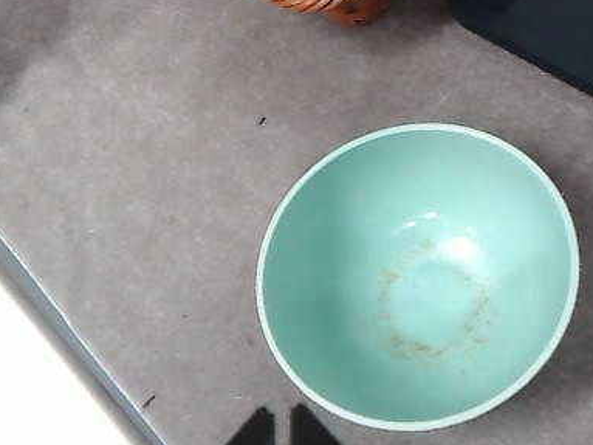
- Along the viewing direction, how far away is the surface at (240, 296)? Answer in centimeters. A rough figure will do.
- About 34 cm.
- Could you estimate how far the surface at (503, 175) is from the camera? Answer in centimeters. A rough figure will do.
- About 27 cm.
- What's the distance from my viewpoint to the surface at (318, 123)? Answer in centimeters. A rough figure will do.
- About 37 cm.
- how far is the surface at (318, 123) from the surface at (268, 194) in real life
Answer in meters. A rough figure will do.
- About 0.05 m.
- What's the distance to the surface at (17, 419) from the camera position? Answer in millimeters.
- About 357 mm.
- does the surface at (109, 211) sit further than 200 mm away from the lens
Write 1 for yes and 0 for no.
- 1
